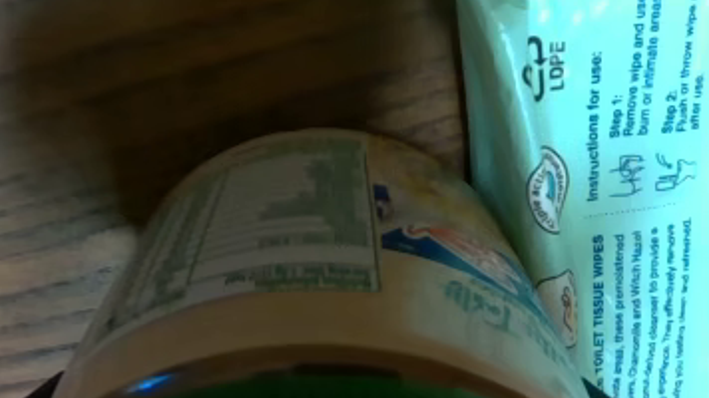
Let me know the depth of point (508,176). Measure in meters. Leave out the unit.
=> 0.102
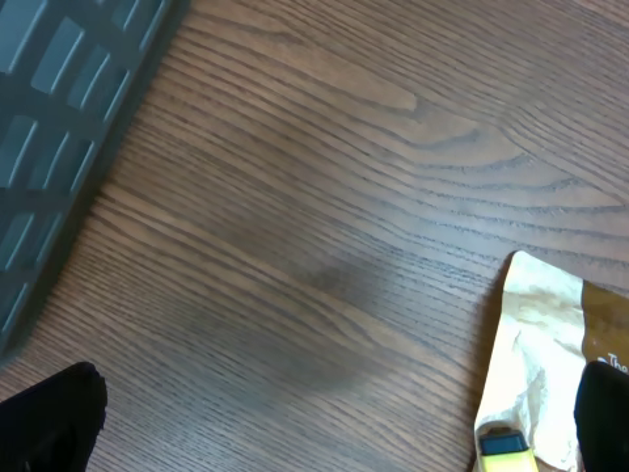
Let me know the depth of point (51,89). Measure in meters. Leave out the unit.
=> 0.156
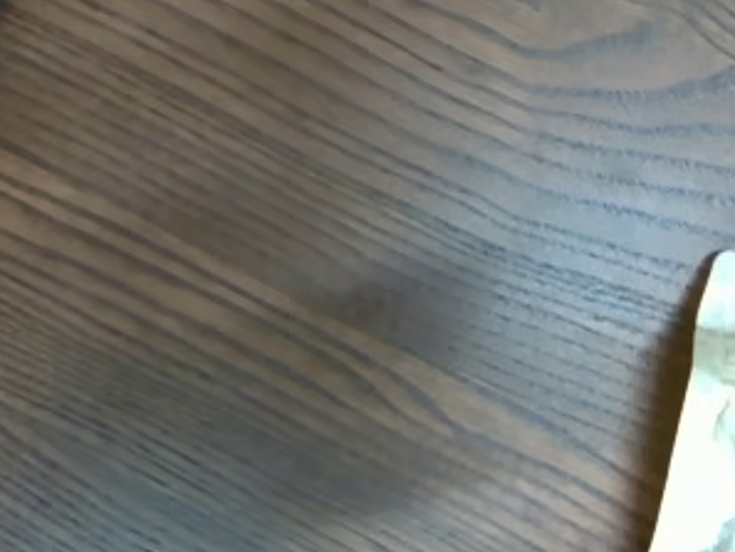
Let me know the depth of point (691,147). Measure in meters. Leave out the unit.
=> 0.238
